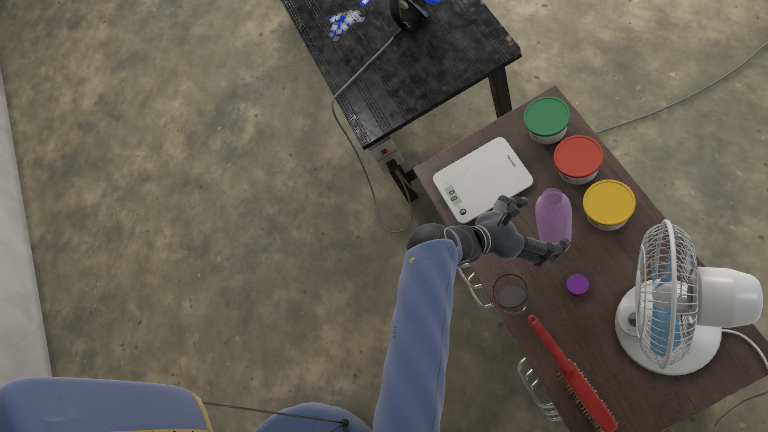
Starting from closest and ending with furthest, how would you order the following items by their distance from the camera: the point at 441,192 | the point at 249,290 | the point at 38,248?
the point at 441,192 → the point at 249,290 → the point at 38,248

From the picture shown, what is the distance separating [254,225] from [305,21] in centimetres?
93.9

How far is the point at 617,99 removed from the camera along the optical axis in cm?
237.1

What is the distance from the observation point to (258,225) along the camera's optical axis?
8.665 ft

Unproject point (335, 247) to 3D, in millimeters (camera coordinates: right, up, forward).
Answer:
(-206, -134, 2485)

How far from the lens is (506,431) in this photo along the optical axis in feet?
6.623

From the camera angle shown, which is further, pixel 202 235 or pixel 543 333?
pixel 202 235

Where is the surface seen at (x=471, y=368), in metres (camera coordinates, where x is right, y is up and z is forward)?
(0.319, -0.556, 2.133)

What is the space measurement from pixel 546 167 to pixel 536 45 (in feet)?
4.161

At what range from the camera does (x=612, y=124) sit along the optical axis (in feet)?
7.664

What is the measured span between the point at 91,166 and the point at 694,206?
284.8 cm

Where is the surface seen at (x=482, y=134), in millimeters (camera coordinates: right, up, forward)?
(269, 222, 1597)

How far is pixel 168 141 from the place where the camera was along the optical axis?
2.998 metres

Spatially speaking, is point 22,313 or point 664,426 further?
point 22,313

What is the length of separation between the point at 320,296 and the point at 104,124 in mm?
1690

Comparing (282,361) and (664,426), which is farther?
(282,361)

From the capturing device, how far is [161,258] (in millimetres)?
2727

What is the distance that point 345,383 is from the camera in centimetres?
224.7

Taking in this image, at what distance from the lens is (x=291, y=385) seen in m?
2.307

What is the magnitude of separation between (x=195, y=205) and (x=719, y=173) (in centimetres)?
222.4

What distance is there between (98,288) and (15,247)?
20.38 inches

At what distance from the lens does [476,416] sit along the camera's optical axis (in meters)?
2.065

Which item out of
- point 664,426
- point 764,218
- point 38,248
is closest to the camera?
point 664,426
